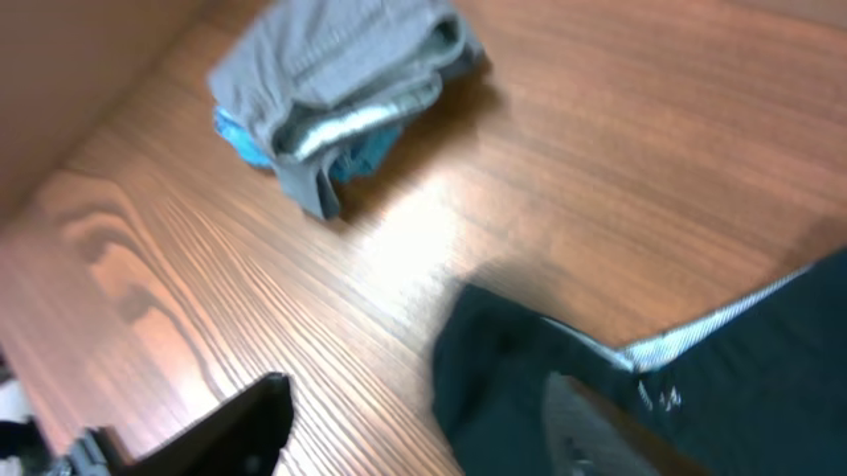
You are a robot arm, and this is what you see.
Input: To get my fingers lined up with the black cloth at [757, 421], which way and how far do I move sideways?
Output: 9.2 inches right
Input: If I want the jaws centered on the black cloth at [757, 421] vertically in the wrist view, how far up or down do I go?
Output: 6.6 inches down
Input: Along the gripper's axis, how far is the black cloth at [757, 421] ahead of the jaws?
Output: approx. 5.7 inches
